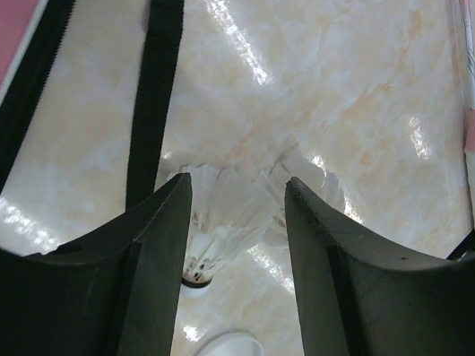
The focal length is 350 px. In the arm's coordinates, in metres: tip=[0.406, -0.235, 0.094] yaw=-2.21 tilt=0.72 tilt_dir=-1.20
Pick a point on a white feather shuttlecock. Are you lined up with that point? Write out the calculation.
White feather shuttlecock: pixel (322, 181)
Where the gripper would land, going straight down: (185, 142)
Error right in the picture: about 0.091 m
Error up in the picture: about -0.036 m
Picture right, in the arm's axes = (cos(yaw), sin(yaw)) = (cos(-2.21), sin(-2.21)) = (-0.597, -0.803)
Picture up, in the arm's axes = (-sin(yaw), cos(yaw)) = (0.803, -0.597)
Move = error right * picture right + error up * picture up = 0.091 * (-0.597, -0.803) + (-0.036) * (0.803, -0.597) = (-0.083, -0.052) m
New position = tip + move = (0.406, -0.235) + (-0.083, -0.052) = (0.323, -0.287) m
Distance to move = sqrt((-0.083)^2 + (-0.052)^2) = 0.098 m
Lined up (within 0.02 m)? 0.098 >= 0.02, so no
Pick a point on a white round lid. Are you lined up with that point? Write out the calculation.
White round lid: pixel (236, 340)
Where the gripper would land, going straight down: (185, 142)
Error right in the picture: about 0.037 m
Error up in the picture: about -0.178 m
Picture right, in the arm's axes = (cos(yaw), sin(yaw)) = (cos(-2.21), sin(-2.21)) = (-0.597, -0.803)
Picture up, in the arm's axes = (-sin(yaw), cos(yaw)) = (0.803, -0.597)
Move = error right * picture right + error up * picture up = 0.037 * (-0.597, -0.803) + (-0.178) * (0.803, -0.597) = (-0.165, 0.077) m
New position = tip + move = (0.406, -0.235) + (-0.165, 0.077) = (0.241, -0.158) m
Distance to move = sqrt((-0.165)^2 + 0.077^2) = 0.182 m
Lined up (within 0.02 m)? 0.182 >= 0.02, so no
